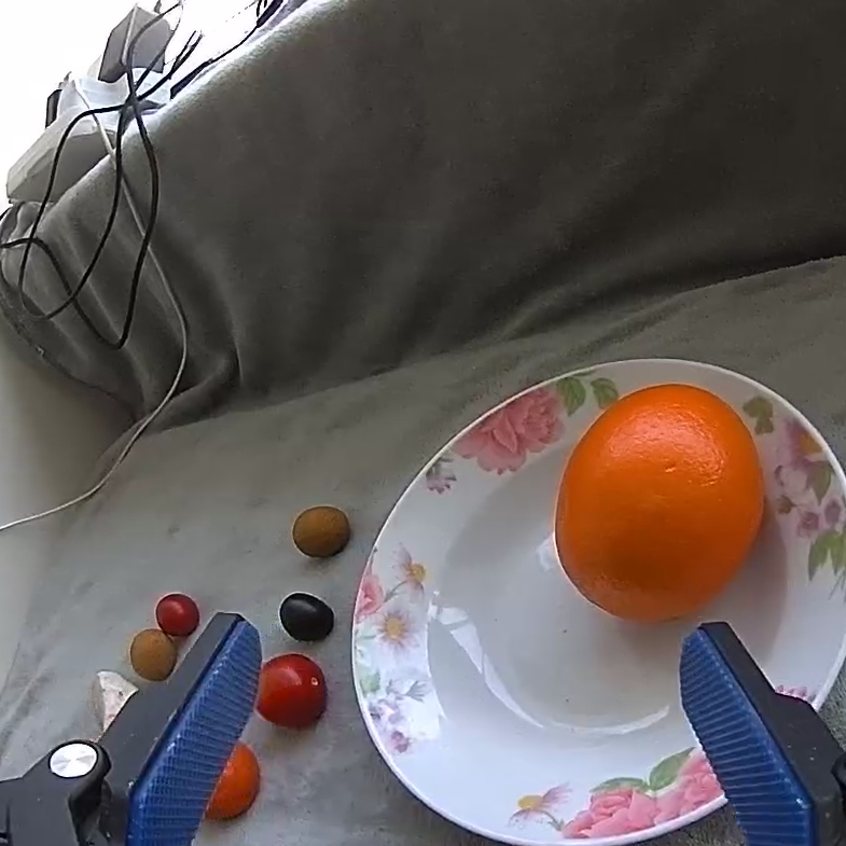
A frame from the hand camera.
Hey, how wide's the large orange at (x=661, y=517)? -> 6.3 cm
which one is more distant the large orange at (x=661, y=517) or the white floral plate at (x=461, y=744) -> the white floral plate
